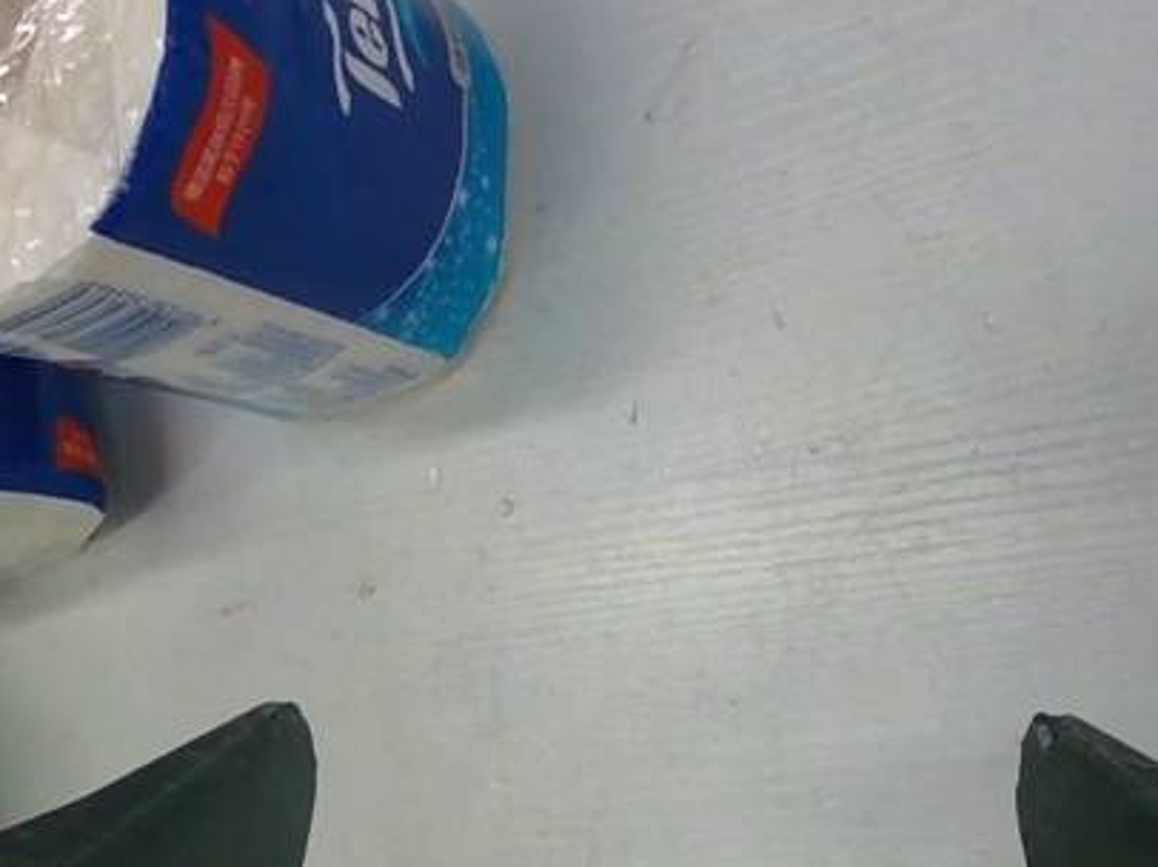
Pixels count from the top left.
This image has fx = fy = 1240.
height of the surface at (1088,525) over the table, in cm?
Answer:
0.0 cm
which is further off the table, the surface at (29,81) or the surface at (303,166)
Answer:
the surface at (29,81)
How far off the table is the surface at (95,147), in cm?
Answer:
11.1 cm
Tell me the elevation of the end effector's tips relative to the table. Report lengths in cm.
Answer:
11.7 cm
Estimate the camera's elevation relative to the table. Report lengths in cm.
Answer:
25.5 cm
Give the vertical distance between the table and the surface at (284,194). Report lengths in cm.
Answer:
7.9 cm
